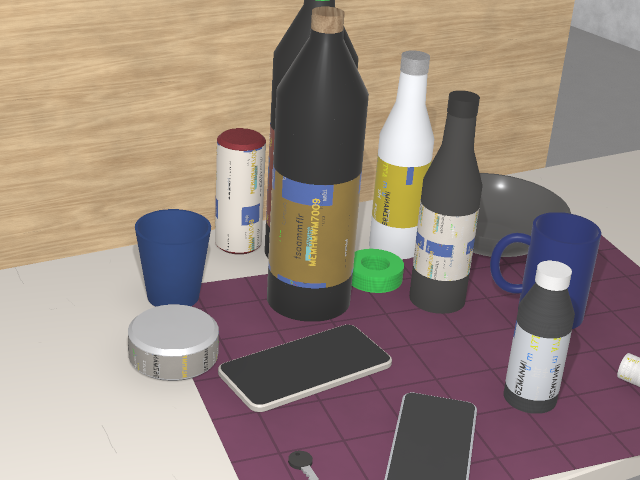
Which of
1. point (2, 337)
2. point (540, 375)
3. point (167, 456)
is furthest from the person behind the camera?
point (2, 337)

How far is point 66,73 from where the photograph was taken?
54.18 inches

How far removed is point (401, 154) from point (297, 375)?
0.291 meters

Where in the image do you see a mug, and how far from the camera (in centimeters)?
[555, 251], 110.7 centimeters

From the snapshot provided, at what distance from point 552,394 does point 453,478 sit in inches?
5.87

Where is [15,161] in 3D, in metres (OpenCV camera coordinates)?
(-0.382, -0.099, 1.398)

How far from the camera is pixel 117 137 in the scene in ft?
4.757

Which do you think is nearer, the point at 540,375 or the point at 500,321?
the point at 540,375

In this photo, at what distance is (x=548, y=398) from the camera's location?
1.017 m

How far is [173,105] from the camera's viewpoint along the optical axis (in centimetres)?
146.7

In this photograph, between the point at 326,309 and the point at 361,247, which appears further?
the point at 361,247

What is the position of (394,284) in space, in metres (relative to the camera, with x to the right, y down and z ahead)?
(0.080, 0.048, 1.195)

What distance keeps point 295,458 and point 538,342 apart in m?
0.238

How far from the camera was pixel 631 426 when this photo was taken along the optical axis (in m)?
1.015

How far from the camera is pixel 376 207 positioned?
1244 millimetres

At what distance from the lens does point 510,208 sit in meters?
1.354

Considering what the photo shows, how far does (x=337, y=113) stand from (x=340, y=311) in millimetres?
225

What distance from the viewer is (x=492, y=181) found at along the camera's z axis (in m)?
1.364
